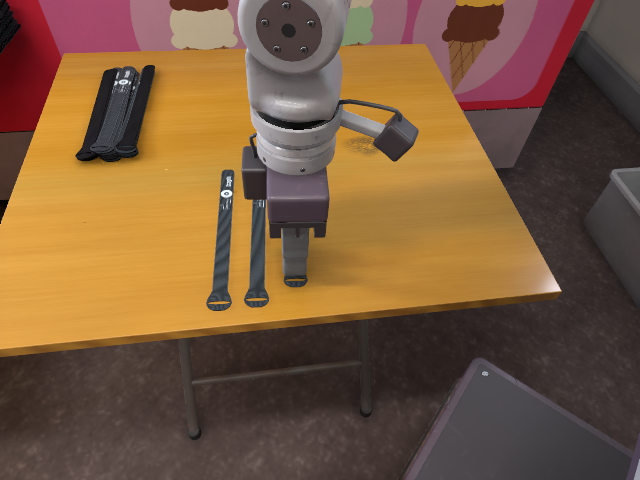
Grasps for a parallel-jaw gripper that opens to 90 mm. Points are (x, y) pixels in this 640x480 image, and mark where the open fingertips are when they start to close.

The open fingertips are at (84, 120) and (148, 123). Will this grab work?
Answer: Yes

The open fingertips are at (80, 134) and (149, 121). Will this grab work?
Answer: Yes

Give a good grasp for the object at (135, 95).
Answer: [[84, 117], [152, 110]]

